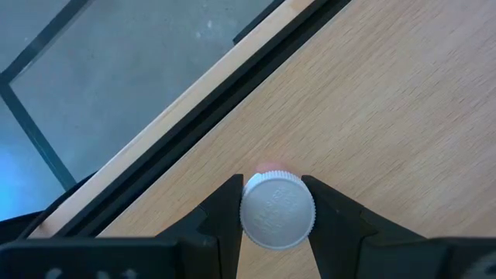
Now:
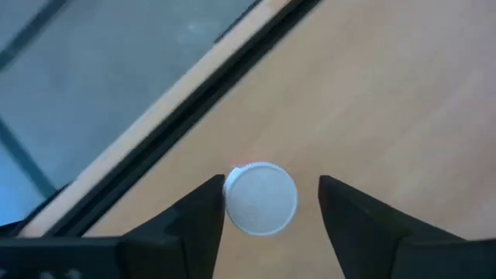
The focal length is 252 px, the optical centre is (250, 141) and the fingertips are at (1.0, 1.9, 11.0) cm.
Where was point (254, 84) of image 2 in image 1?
[275, 86]
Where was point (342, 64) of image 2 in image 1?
[367, 69]
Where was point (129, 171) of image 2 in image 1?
[148, 166]
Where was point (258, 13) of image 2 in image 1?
[279, 13]
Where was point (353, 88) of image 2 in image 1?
[378, 95]
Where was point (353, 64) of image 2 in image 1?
[379, 69]
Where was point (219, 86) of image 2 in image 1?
[239, 87]
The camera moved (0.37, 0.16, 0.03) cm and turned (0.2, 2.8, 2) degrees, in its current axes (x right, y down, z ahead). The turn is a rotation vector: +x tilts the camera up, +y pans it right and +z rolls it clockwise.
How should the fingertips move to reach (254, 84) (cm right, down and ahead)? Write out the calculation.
Same point in image 1: (275, 86)
Lens distortion: small
With the camera's turn undone = (275, 86) rotated by (-0.2, -2.8, -2) degrees = (261, 86)
Parallax in x = 261 - 254 = 7 px, too small to triangulate
Depth by eye ≈ 15.4 cm
Right of the camera = (x - centre x) * depth / focal length = (254 - 250) * 15.4 / 252 = 0.2 cm
Down from the camera = (y - centre y) * depth / focal length = (84 - 141) * 15.4 / 252 = -3.5 cm
From the fingertips = (right, down, depth) - fingertips = (0.2, -3.5, 15.4) - (1.0, 1.9, 11.0) = (-0.8, -5.4, 4.4) cm
Between the fingers? no
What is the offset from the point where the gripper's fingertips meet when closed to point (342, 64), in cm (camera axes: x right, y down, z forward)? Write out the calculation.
Same point in image 1: (367, 69)
Lens distortion: small
With the camera's turn undone = (367, 69) rotated by (-0.2, -2.8, -2) degrees = (350, 68)
Parallax in x = 350 - 342 = 8 px, too small to triangulate
Depth by eye ≈ 14.8 cm
Right of the camera = (x - centre x) * depth / focal length = (342 - 250) * 14.8 / 252 = 5.4 cm
Down from the camera = (y - centre y) * depth / focal length = (64 - 141) * 14.8 / 252 = -4.5 cm
From the fingertips = (right, down, depth) - fingertips = (5.4, -4.5, 14.8) - (1.0, 1.9, 11.0) = (4.4, -6.4, 3.8) cm
Between the fingers? no
